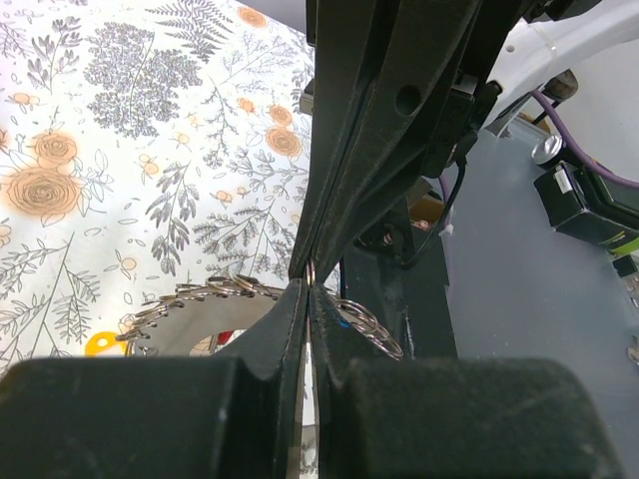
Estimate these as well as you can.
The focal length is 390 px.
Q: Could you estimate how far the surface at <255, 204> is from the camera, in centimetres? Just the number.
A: 35
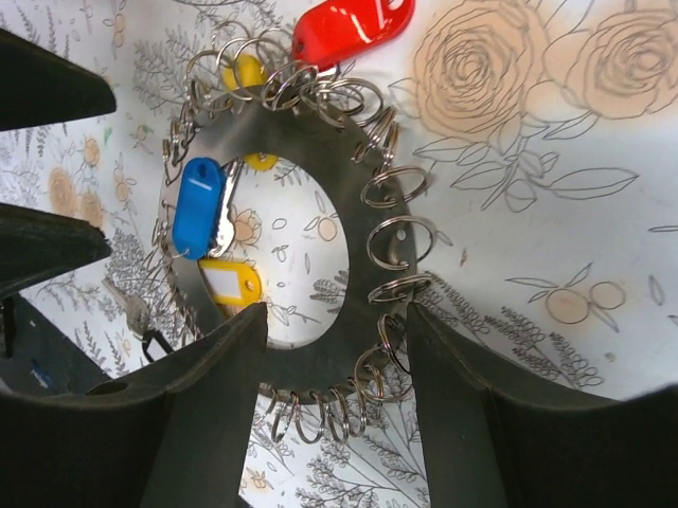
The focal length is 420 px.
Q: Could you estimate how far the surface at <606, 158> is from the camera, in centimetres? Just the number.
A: 11
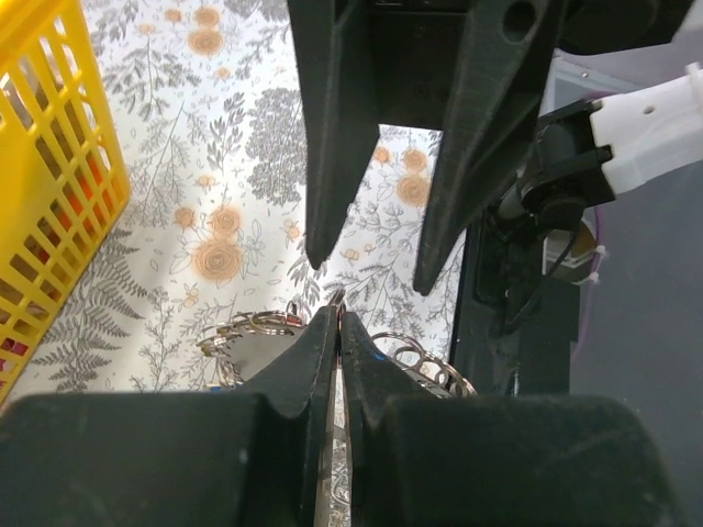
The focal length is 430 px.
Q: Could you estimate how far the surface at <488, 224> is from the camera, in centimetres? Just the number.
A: 46
